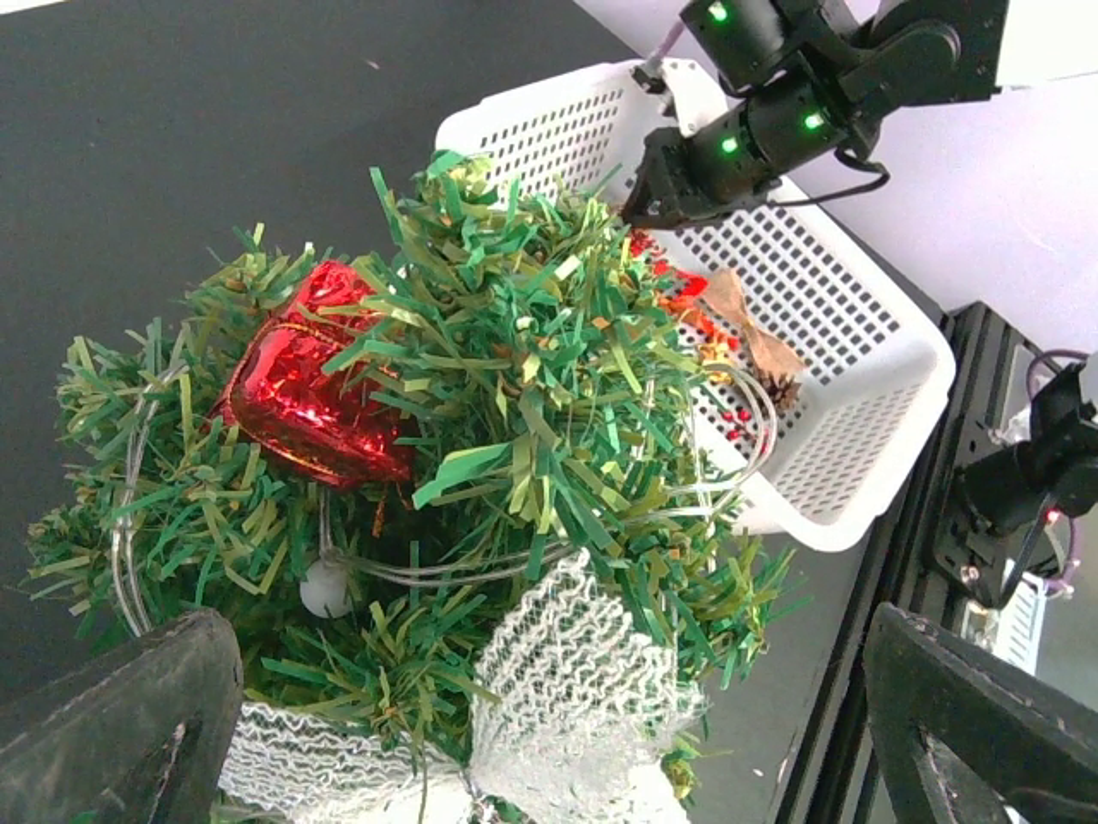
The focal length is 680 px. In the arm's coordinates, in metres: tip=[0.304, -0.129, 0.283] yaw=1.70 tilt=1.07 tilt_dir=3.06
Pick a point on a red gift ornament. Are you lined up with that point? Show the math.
Red gift ornament: pixel (318, 419)
Going straight down, the gripper lands at: (518, 673)
Error right in the picture ≈ -0.039 m
Error up in the picture ≈ 0.041 m
Picture right, in the arm's axes = (cos(yaw), sin(yaw)) = (cos(1.70), sin(1.70)) = (-0.129, 0.992)
Picture up, in the arm's axes = (-sin(yaw), cos(yaw)) = (-0.992, -0.129)
Move = error right × picture right + error up × picture up = -0.039 × (-0.129, 0.992) + 0.041 × (-0.992, -0.129) = (-0.036, -0.044) m
Goal = tip + move = (0.304, -0.129) + (-0.036, -0.044) = (0.268, -0.173) m
Distance to move = √((-0.036)² + (-0.044)²) = 0.057 m
Lined up (within 0.02 m)? 0.057 ≥ 0.02, so no
